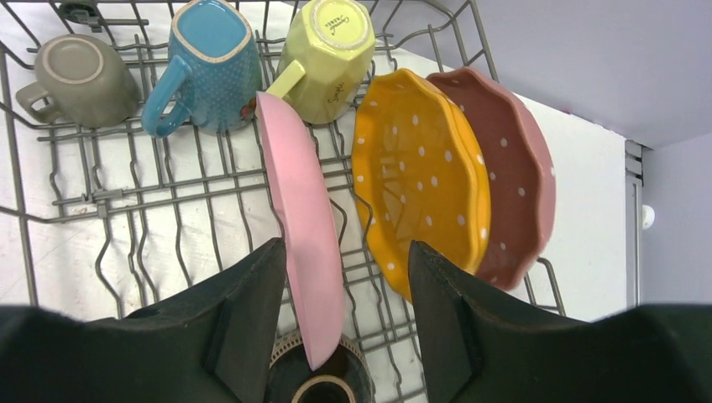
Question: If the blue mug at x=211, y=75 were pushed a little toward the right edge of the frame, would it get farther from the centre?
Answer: no

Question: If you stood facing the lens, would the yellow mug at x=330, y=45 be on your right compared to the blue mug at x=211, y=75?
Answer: no

